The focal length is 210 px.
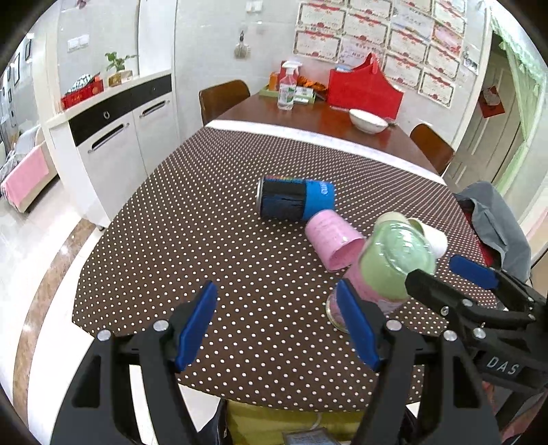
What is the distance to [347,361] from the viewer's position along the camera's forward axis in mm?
202

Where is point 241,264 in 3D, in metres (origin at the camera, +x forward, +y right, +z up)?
(0.279, -0.046, -0.047)

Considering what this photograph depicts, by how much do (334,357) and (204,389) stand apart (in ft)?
0.494

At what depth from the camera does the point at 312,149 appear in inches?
20.75

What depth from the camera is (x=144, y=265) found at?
0.838 ft

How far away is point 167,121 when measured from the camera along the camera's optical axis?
49.16 inches

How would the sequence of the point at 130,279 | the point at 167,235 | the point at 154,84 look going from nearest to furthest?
the point at 130,279
the point at 167,235
the point at 154,84

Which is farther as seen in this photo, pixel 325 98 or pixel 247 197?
pixel 325 98

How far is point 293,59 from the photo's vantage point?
96.9 centimetres

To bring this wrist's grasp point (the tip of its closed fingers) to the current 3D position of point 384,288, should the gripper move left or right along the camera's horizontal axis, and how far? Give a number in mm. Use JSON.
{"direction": "right", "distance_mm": 88}

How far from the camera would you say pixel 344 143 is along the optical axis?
1.934ft

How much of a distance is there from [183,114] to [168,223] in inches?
57.01

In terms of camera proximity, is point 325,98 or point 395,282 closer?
point 395,282

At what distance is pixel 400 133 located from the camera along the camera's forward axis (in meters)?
0.835

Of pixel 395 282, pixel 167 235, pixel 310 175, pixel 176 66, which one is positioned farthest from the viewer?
pixel 176 66

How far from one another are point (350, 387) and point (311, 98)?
1.127 metres

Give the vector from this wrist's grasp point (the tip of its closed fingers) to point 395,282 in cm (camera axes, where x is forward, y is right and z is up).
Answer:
(1.1, 9.3, -0.6)

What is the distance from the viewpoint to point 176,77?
1112 millimetres

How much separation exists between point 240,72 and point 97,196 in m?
1.134

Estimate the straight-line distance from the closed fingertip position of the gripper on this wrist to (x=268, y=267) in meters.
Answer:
0.152

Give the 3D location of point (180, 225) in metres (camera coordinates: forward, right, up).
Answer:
(0.311, -0.151, 0.006)

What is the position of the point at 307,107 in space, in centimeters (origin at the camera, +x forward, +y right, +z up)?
(83.6, 14.2, 55.1)

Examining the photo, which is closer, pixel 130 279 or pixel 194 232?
pixel 130 279

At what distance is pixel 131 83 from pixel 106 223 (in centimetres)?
86.2

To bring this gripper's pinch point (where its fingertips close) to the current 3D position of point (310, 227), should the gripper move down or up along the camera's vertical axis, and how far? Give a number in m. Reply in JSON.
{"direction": "up", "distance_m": 0.037}

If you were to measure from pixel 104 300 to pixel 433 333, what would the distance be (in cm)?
47.6

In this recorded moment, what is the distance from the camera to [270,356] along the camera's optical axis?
0.662 ft
